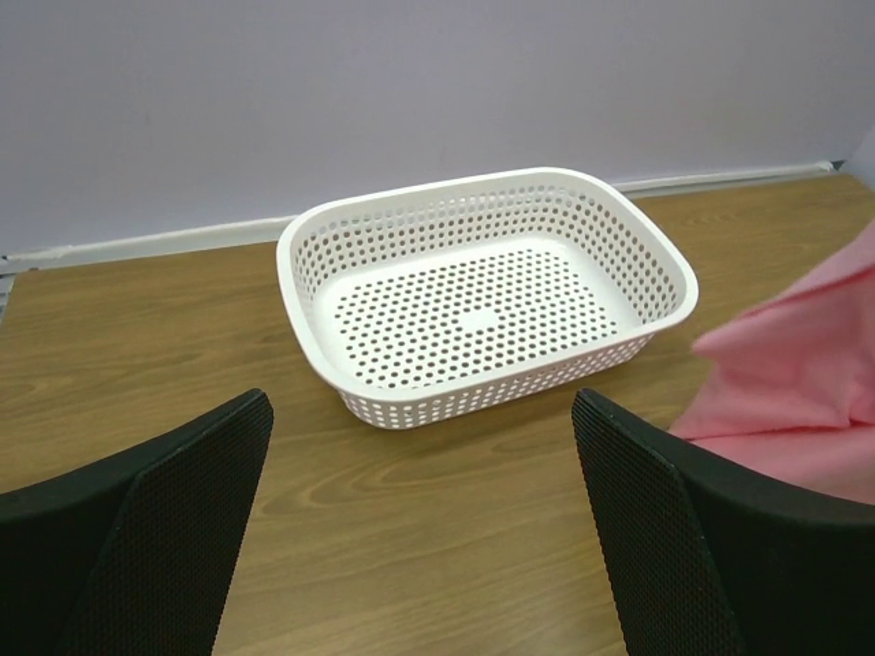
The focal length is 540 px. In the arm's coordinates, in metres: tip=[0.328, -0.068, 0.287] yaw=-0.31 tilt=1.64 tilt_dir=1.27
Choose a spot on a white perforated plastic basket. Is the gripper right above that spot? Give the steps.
White perforated plastic basket: at (442, 299)
Where the gripper would land: (403, 642)
Error right in the image ≈ 0.026 m
Error up in the image ≈ 0.318 m
Image right, in the arm's axes = (cos(yaw), sin(yaw)) = (cos(-0.31), sin(-0.31)) = (0.952, -0.305)
Image up, in the arm's axes = (-sin(yaw), cos(yaw)) = (0.305, 0.952)
Move = error right × image right + error up × image up = 0.026 × (0.952, -0.305) + 0.318 × (0.305, 0.952) = (0.122, 0.295) m
Goal = tip + move = (0.328, -0.068) + (0.122, 0.295) = (0.450, 0.227) m
Distance to move = √(0.122² + 0.295²) = 0.319 m
Lined up (within 0.02 m)? 0.319 ≥ 0.02, so no
